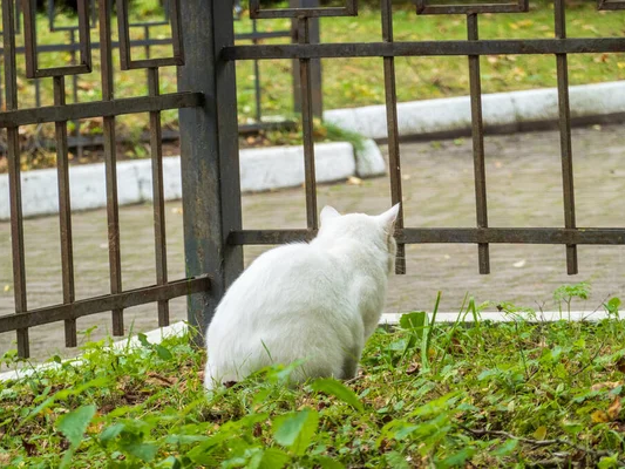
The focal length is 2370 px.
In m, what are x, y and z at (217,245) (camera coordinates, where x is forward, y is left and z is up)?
(9.46, 0.38, -0.04)

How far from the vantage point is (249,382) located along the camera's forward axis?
7136mm

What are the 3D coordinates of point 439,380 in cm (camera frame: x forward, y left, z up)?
(709, -38, -44)

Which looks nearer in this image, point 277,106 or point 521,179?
point 521,179

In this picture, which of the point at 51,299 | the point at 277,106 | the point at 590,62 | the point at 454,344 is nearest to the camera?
the point at 454,344

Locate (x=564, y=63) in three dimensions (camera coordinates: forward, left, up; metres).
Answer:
(8.86, -0.94, 0.64)

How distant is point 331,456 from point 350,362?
180 centimetres

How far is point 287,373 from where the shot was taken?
5.61 meters

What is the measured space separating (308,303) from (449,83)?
17897 millimetres

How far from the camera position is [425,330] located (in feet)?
27.9

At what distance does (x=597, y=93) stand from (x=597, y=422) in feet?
59.2

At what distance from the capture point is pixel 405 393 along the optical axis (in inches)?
271

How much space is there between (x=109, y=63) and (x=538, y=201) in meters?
8.51

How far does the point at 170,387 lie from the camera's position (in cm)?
773

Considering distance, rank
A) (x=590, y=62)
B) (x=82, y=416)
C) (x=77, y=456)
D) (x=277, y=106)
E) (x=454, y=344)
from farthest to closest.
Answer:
1. (x=590, y=62)
2. (x=277, y=106)
3. (x=454, y=344)
4. (x=77, y=456)
5. (x=82, y=416)

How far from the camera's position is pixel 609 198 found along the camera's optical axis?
16852 mm

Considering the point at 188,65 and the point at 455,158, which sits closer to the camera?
the point at 188,65

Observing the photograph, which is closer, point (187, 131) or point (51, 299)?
point (187, 131)

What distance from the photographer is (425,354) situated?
25.3ft

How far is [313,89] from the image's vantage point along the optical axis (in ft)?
67.3

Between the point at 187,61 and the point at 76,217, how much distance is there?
27.1 feet

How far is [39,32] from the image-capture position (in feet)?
80.9

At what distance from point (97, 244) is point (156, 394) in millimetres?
8563
